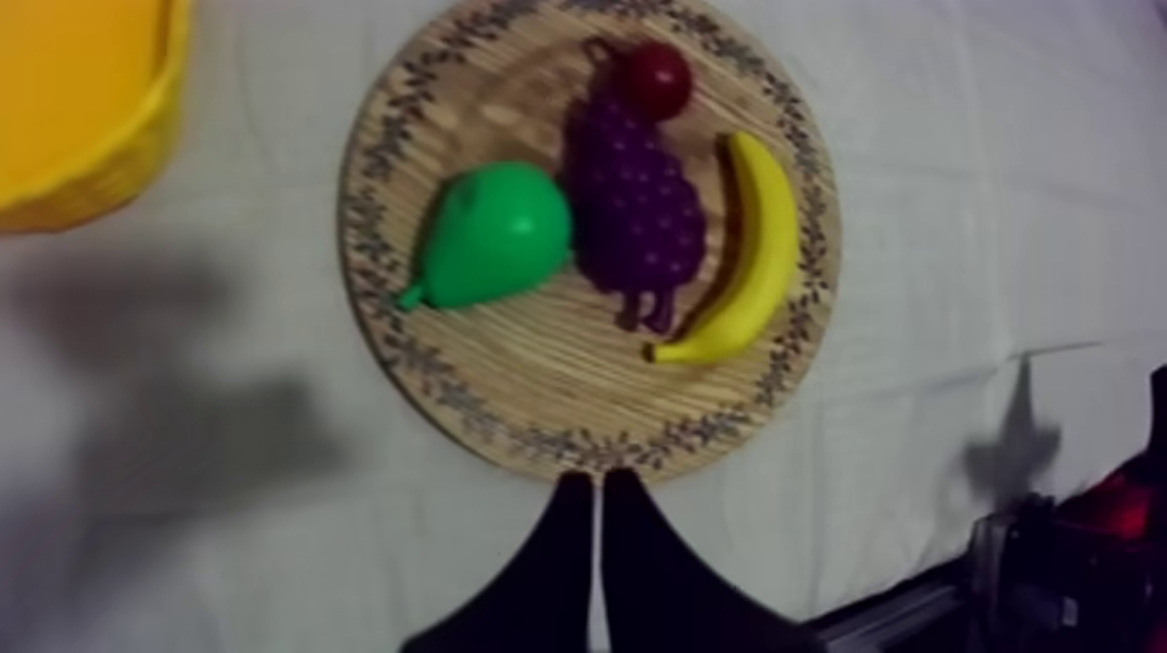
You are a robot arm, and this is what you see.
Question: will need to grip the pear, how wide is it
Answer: Maybe 7.7 cm.

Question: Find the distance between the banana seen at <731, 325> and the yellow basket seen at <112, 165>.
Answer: My estimate is 33.9 cm.

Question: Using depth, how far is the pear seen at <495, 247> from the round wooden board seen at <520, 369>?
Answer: It comes to 8.4 cm.

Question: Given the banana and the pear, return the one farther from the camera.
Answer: The banana, it's more distant.

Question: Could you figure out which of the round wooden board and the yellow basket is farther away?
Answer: the round wooden board

